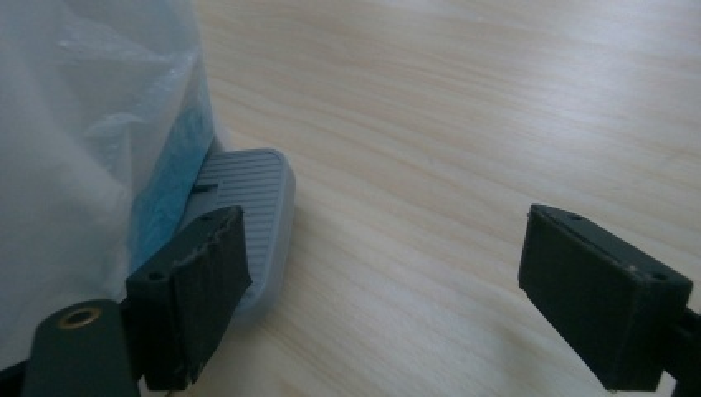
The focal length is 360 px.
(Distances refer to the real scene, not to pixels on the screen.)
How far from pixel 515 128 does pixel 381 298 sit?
101 millimetres

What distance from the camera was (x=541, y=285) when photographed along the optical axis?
8.8cm

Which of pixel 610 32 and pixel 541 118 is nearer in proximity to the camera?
pixel 541 118

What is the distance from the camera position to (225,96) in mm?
217

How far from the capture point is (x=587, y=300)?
2.87 inches

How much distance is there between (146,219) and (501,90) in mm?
168

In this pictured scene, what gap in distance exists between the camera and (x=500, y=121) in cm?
17.0

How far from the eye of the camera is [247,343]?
0.131m

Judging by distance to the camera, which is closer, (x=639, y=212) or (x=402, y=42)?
(x=639, y=212)

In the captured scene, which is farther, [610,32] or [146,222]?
[610,32]

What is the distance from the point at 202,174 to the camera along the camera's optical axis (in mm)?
137

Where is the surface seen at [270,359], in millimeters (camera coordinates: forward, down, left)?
(127, 57, 28)

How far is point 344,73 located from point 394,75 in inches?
1.17

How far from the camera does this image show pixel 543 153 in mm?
156

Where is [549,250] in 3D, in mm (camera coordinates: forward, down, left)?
(84, 12, -47)

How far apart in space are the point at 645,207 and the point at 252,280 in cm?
14.4

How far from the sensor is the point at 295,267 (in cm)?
14.5
